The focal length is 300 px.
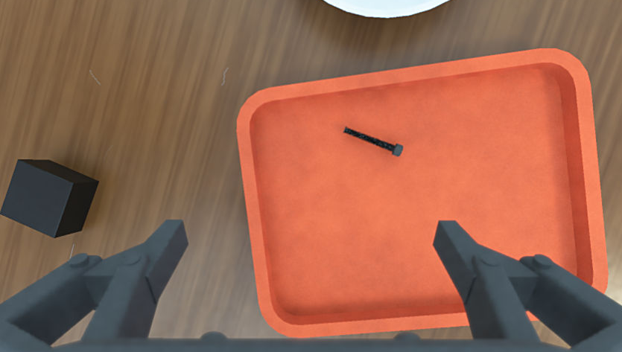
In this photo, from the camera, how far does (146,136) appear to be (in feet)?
0.56

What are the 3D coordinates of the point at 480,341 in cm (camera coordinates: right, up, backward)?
(2.8, -2.7, -5.0)

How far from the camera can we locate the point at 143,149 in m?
0.17

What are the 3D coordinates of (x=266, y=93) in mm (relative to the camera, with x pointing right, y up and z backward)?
(-23, 42, -152)

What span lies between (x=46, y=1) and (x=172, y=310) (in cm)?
19.1

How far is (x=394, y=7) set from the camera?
5.67 inches

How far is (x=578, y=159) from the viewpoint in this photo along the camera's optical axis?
0.14 m

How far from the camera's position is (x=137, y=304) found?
0.08 metres

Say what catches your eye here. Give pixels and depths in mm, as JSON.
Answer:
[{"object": "tray", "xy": [386, 208], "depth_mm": 159}, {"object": "bolt", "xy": [376, 141], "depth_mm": 154}, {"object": "block", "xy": [48, 197], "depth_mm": 157}]

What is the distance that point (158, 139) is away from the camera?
17.0cm

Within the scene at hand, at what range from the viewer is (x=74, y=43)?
17.2 centimetres

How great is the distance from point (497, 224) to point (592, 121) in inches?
2.48

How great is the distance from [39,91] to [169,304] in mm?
144

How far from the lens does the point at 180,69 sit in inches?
6.60

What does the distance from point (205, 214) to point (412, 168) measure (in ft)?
0.38
